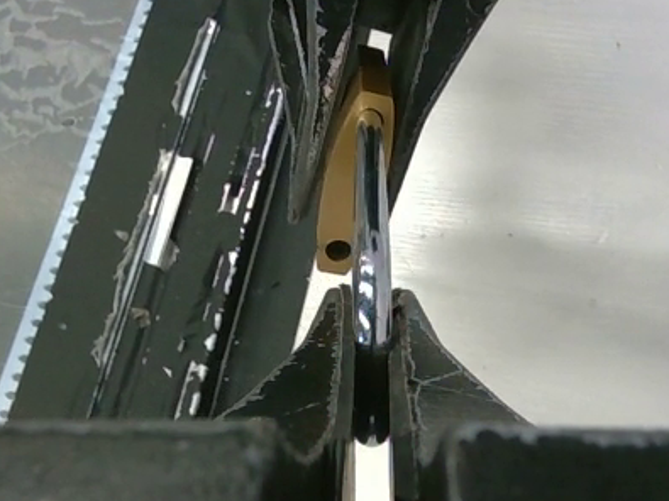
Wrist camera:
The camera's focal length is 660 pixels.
The camera sees the spot at pixel (232, 271) at a depth of 38 cm.
Between the spot at pixel (182, 295) and the spot at pixel (663, 451), the nearer to the camera turns out to be the spot at pixel (663, 451).
The spot at pixel (154, 393) appears at a camera distance of 38 cm.
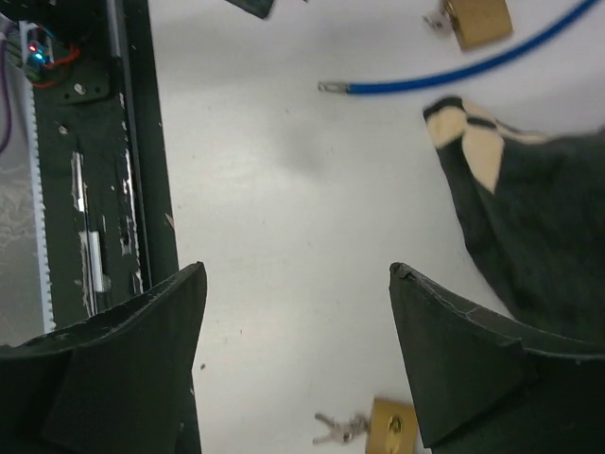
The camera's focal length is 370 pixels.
The camera sees the spot at pixel (236, 96) at a depth of 42 cm.
Between the spot at pixel (432, 243) and the spot at pixel (438, 378), the nearer to the camera turns out to be the spot at pixel (438, 378).
The spot at pixel (5, 204) appears at a camera distance of 44 cm.
